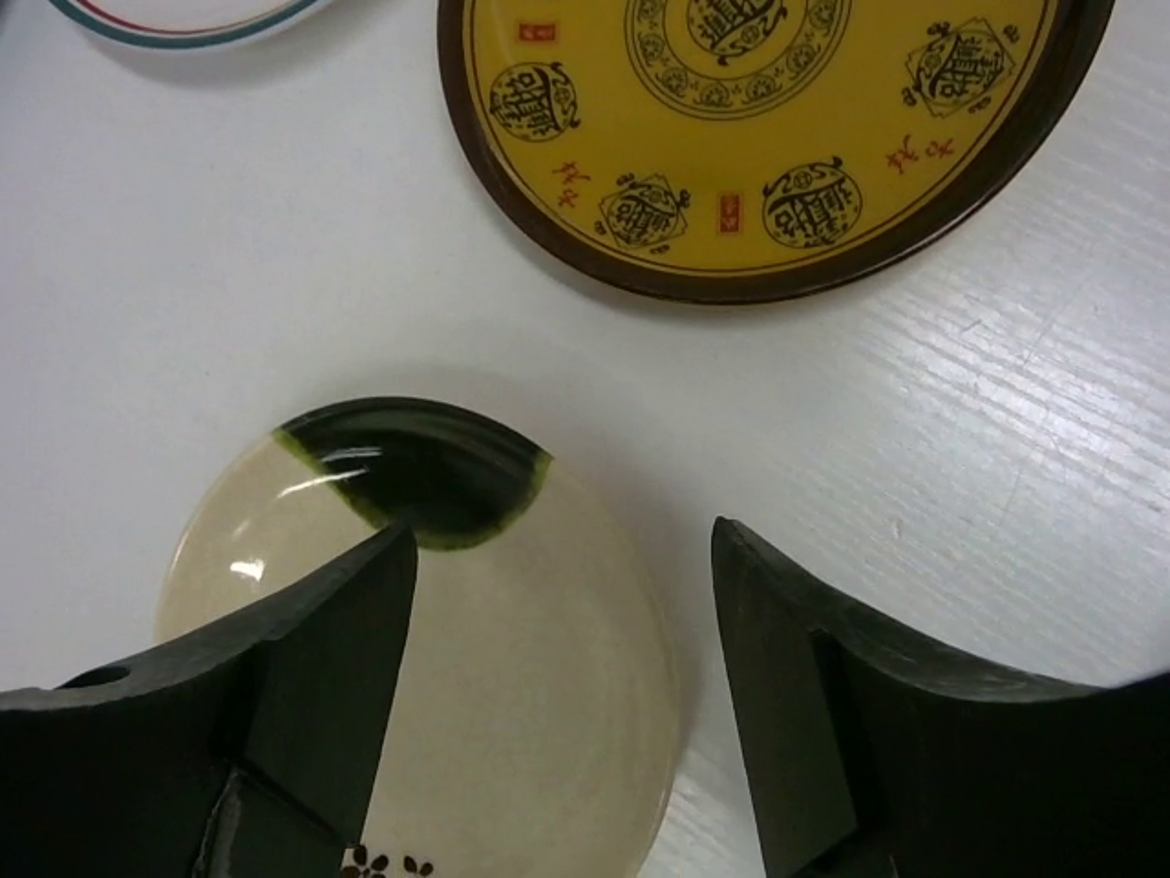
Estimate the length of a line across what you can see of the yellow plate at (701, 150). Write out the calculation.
Actual span ≈ 12.8 cm
Edge pixels: (465, 151), (1033, 151)
Apparent span = 1033 - 465 = 568 px
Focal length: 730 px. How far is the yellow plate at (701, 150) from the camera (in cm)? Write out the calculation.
Depth = focal length × actual span / apparent span = 730 × 12.8 / 568 = 16.5 cm
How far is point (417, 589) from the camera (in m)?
0.20
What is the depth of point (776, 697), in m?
0.10
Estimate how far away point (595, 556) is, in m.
0.18
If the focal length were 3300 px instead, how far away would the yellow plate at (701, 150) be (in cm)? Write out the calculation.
Depth = focal length × actual span / apparent span = 3300 × 12.8 / 568 = 74.4 cm
